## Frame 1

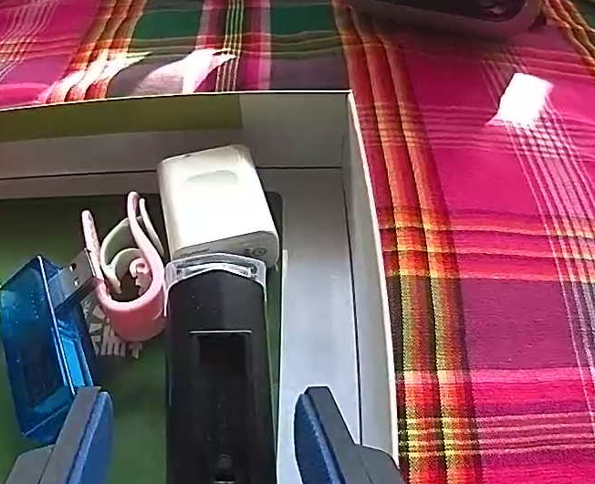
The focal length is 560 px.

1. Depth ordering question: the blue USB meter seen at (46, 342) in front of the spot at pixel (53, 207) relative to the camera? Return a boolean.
True
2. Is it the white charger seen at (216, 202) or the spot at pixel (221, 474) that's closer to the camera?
The spot at pixel (221, 474), it seems.
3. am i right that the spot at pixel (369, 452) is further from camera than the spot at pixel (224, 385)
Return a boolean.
False
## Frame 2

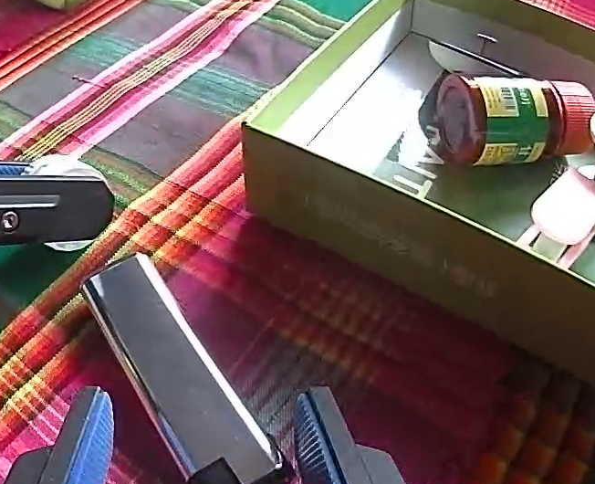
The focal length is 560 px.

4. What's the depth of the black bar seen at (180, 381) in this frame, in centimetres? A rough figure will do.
13cm from the camera.
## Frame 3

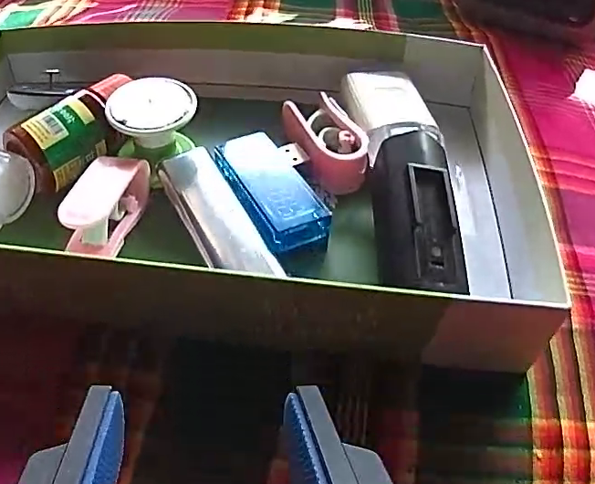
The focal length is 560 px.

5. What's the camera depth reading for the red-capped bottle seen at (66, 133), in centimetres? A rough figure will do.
Depth: 19cm.
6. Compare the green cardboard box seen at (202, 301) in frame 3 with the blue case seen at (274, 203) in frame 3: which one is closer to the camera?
the green cardboard box
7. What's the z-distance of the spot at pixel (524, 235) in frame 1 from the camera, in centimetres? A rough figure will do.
I'd say 19cm.
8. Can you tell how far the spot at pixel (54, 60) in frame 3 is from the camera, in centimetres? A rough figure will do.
About 26cm from the camera.
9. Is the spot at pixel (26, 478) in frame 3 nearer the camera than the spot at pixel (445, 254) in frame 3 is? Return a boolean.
True
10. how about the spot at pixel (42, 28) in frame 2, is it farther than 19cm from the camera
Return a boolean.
True
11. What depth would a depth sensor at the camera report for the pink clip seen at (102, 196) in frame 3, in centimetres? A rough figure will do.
About 18cm.
